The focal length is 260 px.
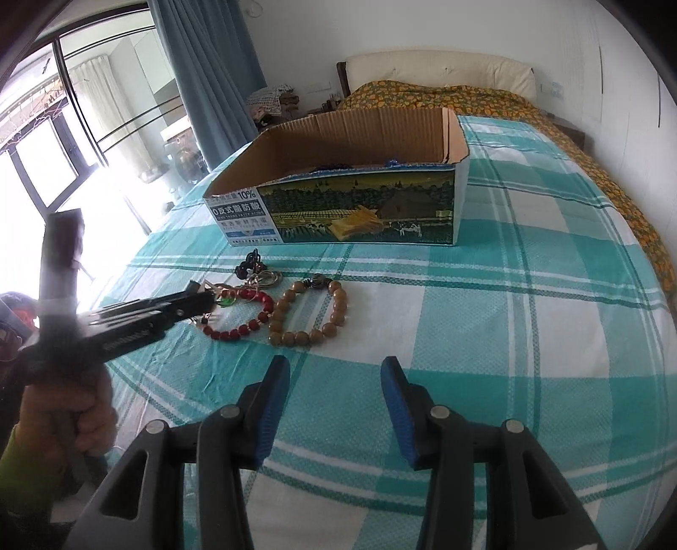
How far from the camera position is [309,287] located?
0.241 metres

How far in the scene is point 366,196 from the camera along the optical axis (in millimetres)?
216

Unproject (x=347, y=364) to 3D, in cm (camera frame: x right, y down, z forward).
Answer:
(1.0, 5.2, 18.5)

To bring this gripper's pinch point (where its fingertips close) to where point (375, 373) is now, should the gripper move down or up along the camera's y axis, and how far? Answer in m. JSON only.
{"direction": "down", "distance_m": 0.020}

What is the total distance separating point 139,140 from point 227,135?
5.730ft

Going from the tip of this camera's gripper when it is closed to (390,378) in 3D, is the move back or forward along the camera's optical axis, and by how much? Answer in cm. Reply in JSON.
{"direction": "back", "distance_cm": 2.6}

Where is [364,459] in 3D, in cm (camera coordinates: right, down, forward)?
(1.9, 10.4, 13.8)

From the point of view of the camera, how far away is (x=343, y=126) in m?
0.337

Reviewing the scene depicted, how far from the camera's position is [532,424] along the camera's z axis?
117mm

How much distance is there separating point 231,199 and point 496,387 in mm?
299

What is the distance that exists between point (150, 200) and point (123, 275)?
111.02 inches

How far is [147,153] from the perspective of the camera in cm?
219.2

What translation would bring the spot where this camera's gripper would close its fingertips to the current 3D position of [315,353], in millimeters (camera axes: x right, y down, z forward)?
(-15, 10, 67)

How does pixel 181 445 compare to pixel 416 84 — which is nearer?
pixel 181 445

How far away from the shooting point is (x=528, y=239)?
0.213 m

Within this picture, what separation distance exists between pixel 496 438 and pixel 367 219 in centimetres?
20.9

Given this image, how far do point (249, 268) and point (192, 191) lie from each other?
443mm

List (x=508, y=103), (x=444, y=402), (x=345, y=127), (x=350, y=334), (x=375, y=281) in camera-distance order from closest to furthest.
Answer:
(x=444, y=402) → (x=350, y=334) → (x=375, y=281) → (x=345, y=127) → (x=508, y=103)

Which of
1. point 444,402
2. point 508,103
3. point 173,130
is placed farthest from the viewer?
point 173,130

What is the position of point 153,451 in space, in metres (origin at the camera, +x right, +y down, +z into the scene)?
(-0.055, 0.048, 0.054)

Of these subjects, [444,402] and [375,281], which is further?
[375,281]

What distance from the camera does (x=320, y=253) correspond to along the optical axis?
269 millimetres

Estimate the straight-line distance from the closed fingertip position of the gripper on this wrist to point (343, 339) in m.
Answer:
0.070

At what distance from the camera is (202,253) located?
0.336 m

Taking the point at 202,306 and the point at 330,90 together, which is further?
the point at 330,90

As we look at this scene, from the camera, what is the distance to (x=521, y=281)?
0.611ft

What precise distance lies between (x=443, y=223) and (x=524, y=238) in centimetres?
9.9
